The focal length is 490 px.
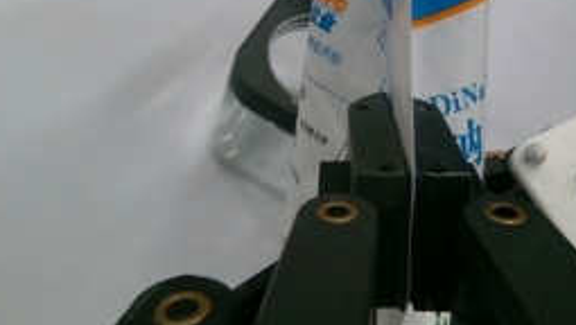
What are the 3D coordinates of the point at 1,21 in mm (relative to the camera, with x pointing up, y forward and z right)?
(77, 277, -155)

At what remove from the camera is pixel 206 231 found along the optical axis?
25.7 centimetres

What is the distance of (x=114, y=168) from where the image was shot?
0.849ft

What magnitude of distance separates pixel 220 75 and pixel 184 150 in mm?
56

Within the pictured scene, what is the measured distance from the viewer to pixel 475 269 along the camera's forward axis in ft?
0.226

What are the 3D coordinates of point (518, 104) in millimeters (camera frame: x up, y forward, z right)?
(45, 366, 182)

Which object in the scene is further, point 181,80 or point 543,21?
point 543,21

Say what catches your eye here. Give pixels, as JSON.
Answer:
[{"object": "jar", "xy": [251, 113]}]

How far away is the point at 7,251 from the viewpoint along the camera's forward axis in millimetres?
230

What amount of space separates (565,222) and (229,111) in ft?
0.641

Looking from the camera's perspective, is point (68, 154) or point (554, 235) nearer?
point (554, 235)

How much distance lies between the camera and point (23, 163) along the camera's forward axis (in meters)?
0.248

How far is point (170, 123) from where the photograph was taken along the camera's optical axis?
278mm

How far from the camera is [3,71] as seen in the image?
265 millimetres

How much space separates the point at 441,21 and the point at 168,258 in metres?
0.176

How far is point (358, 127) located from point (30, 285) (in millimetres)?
189

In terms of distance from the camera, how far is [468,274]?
7.5cm

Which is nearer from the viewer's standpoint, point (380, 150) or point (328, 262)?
point (328, 262)
